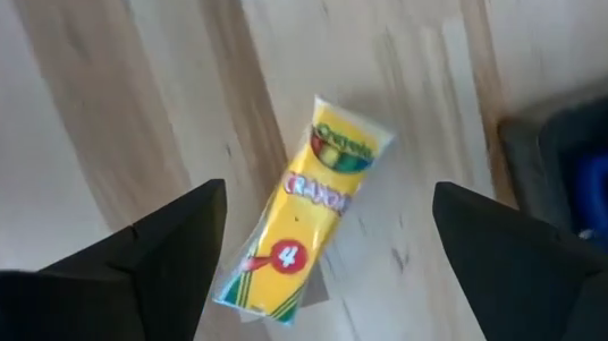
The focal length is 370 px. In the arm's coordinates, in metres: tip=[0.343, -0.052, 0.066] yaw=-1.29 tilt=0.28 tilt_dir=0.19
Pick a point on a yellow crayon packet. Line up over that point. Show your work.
Yellow crayon packet: pixel (301, 211)
Where the gripper would land: (322, 184)
Error right in the image: about -0.007 m
Error up in the image: about -0.010 m
Image right, in the arm's axes = (cos(yaw), sin(yaw)) = (cos(-1.29), sin(-1.29)) = (0.277, -0.961)
Image up, in the arm's axes = (-sin(yaw), cos(yaw)) = (0.961, 0.277)
Move = error right * image right + error up * image up = -0.007 * (0.277, -0.961) + (-0.010) * (0.961, 0.277) = (-0.012, 0.004) m
New position = tip + move = (0.343, -0.052) + (-0.012, 0.004) = (0.331, -0.048) m
Distance to move = sqrt((-0.012)^2 + 0.004^2) = 0.013 m
Lined up before moving (within 0.02 m)? 0.013 < 0.02, so yes
